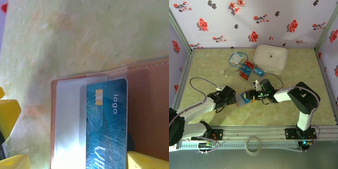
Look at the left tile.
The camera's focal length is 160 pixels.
**Question:** How far off is the blue credit card at [107, 134] from the hand's fingertips? (in mm) Roughly is fine. Use a full sentence.
**Answer:** The Euclidean distance from the gripper fingertips to the blue credit card at [107, 134] is 24 millimeters.

**Question:** Which way and how far, horizontally and vertically, to line the fingers up with the card holder at [162, 110]? (in mm) Roughly is fine. Use a full sentence.
**Answer:** For a straight-on approach to the card holder at [162, 110], shift the end effector 49 millimeters to the right and 28 millimeters up.

**Question:** How far must the end effector move forward until its tips are level with the card holder at [162, 110]? (in mm) Roughly is fine. Use a full sentence.
**Answer:** The forward distance from the fingertips along the tool axis to the card holder at [162, 110] is 10 millimeters.

